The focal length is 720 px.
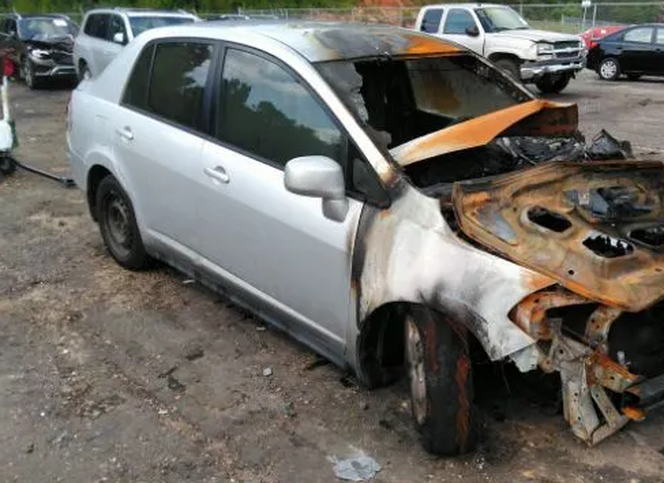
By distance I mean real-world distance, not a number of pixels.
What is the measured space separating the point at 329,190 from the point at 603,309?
1246mm

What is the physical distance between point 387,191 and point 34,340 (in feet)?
8.30

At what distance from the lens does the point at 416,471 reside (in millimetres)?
3059

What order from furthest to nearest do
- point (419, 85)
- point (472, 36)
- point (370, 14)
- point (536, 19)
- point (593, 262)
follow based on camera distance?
point (370, 14) → point (536, 19) → point (472, 36) → point (419, 85) → point (593, 262)

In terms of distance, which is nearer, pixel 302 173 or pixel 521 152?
pixel 302 173

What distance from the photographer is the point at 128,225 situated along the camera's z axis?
512 cm

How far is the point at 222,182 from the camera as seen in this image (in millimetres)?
3924

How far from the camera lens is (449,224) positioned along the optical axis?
2.96m

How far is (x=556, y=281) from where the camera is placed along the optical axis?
2.63 m

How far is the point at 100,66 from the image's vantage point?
1423cm

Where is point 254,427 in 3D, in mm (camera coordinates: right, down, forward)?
(-370, 889, 3436)

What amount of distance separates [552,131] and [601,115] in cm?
974

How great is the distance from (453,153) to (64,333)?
263cm

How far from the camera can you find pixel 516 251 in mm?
2762

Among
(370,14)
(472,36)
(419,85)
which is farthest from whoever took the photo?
(370,14)

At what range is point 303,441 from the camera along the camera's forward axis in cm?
332

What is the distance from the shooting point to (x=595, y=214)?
3.10 metres

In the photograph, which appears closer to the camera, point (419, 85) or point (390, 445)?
point (390, 445)

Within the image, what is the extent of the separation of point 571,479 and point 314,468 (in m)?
1.10

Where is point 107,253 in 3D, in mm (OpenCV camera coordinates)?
(-1811, 95, 5883)

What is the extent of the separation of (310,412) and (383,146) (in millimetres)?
1346

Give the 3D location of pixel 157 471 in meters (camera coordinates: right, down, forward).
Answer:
(-0.76, 1.00, 3.14)

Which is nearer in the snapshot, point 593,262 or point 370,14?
point 593,262
